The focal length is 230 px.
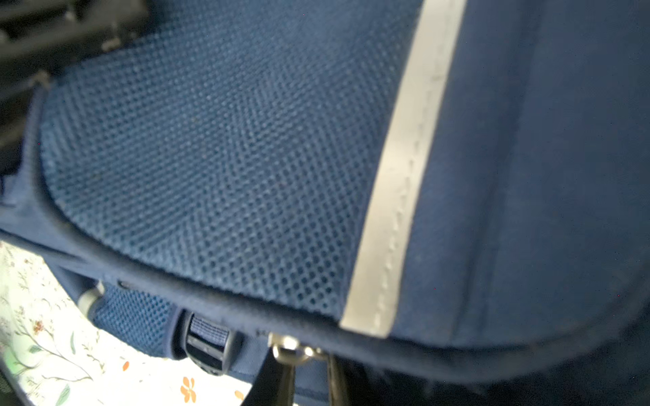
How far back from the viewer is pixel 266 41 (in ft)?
0.187

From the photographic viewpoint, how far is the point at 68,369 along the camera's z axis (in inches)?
9.20

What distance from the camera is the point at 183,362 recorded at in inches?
7.28

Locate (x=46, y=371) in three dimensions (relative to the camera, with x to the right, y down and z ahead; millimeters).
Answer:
(-289, 177, 247)

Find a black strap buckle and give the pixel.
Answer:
(207, 347)

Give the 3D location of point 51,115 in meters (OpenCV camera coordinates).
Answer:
(-0.059, -0.017, 0.051)

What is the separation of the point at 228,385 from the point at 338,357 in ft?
0.481

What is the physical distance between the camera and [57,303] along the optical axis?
26.4cm

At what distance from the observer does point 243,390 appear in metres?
0.162

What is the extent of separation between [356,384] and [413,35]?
0.081 meters

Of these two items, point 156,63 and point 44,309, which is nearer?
point 156,63

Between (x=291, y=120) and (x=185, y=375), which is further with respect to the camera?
(x=185, y=375)

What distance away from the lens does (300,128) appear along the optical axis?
0.052m

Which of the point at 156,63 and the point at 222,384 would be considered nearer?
the point at 156,63

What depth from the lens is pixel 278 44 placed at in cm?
5.6

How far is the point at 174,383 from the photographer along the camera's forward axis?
184 mm

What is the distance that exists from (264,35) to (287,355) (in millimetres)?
84

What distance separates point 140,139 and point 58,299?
1.155ft
